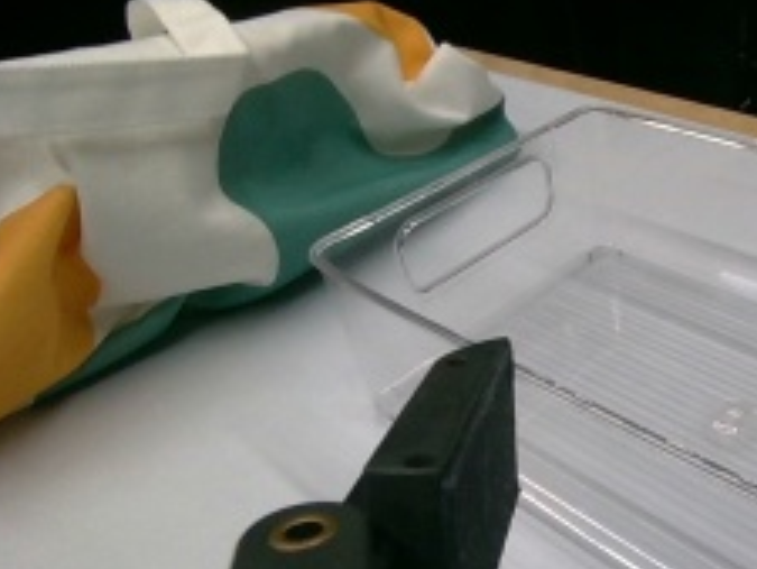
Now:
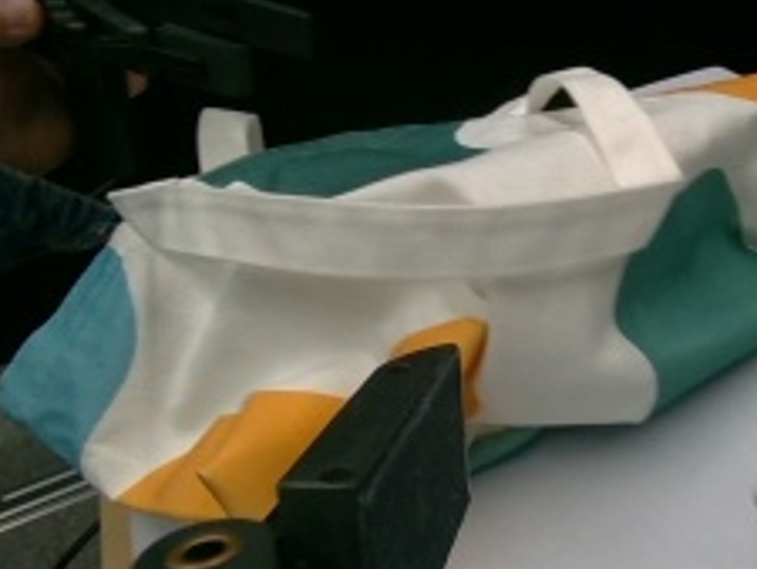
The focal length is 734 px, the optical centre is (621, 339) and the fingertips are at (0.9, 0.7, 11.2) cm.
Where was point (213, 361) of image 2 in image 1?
out of view
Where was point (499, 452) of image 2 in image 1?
[149, 340]
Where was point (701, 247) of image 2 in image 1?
[320, 143]
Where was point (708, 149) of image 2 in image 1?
[293, 47]
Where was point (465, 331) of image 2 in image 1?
[56, 200]
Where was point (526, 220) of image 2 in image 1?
[83, 81]
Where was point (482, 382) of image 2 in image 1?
[86, 250]
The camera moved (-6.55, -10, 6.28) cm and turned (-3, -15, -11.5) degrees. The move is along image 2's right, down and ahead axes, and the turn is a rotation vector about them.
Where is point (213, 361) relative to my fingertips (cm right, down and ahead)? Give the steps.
In image 1: out of view, so can't triangulate
Estimated depth ≈ 26.3 cm
Right of the camera = (x - centre x) · depth / focal length = (213 - 621) · 26.3 / 734 = -14.6 cm
Down from the camera = (y - centre y) · depth / focal length = (361 - 339) · 26.3 / 734 = 0.8 cm
Offset = (right, down, depth) - fingertips = (-14.6, 0.8, 26.3) - (0.9, 0.7, 11.2) = (-15.5, 0.1, 15.1) cm
If I closed now, would that point be between the fingertips? no
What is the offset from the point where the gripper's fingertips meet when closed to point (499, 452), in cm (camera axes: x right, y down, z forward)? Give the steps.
In image 1: (149, 340)
Lens distortion: small
With the camera's turn undone = (149, 340) rotated by (3, 15, 11.5) degrees = (395, 238)
Disparity in y = 238 - 452 = -214 px
Pixels from centre = 238 - 339 = -101 px
Depth = (focal length · move down - pixels from centre · move ahead) / disparity = (734 · (-10) - (-101) · 6.28) / (-214) = (-7340 - (-634.28)) / (-214) = -6705.72 / (-214) = 31.3 cm
Right of the camera = (x - centre x) · depth / focal length = (499 - 621) · 31.3 / 734 = -5.2 cm
Down from the camera = (y - centre y) · depth / focal length = (452 - 339) · 31.3 / 734 = 4.8 cm
Offset = (right, down, depth) - fingertips = (-5.2, 4.8, 31.3) - (0.9, 0.7, 11.2) = (-6.1, 4.1, 20.1) cm
If I closed now, would that point be between the fingertips? no
